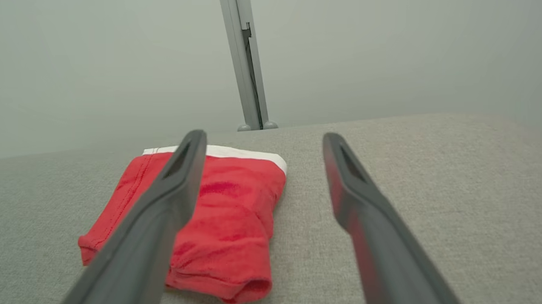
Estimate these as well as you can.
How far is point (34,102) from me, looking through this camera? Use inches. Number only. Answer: 32.3
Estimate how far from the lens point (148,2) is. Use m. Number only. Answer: 0.655
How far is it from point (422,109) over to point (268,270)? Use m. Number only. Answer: 0.673
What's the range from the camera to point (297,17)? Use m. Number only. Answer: 0.649
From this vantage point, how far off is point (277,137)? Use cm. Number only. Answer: 45.7
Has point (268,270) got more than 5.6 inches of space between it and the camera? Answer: Yes
